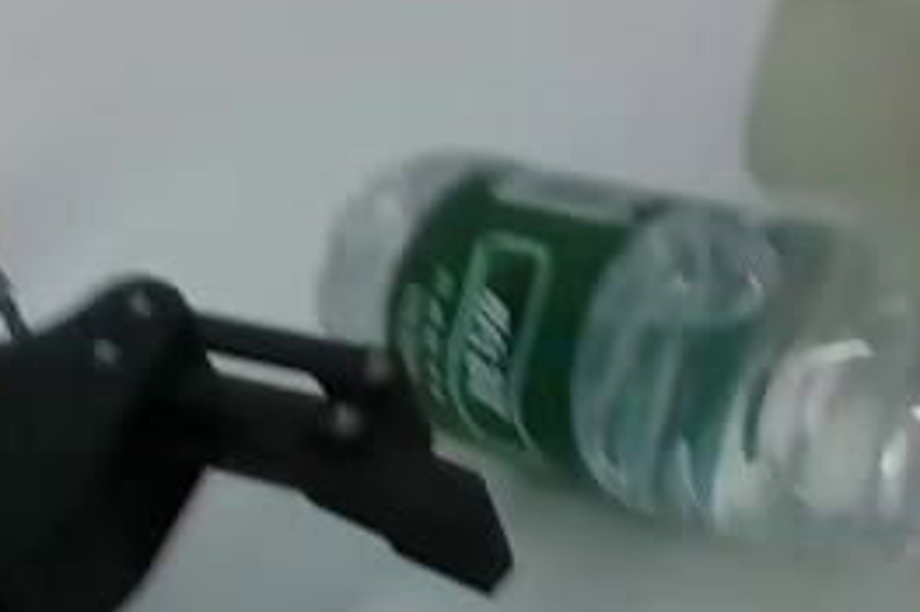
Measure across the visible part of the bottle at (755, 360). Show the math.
Actual size ≈ 5.6 cm
Endpoints: (721, 536), (782, 223)
Size in the image = sqrt((782 - 721)^2 + (536 - 223)^2) = 319 px
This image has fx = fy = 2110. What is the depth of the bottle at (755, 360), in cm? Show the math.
Distance = focal length * actual size / size in the image = 2110 * 5.6 / 319 = 37.0 cm
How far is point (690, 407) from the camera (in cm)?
36.9
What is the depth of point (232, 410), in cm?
34.1
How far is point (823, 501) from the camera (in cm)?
36.0
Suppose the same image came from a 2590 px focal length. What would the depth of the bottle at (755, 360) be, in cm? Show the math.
Distance = focal length * actual size / size in the image = 2590 * 5.6 / 319 = 45.5 cm
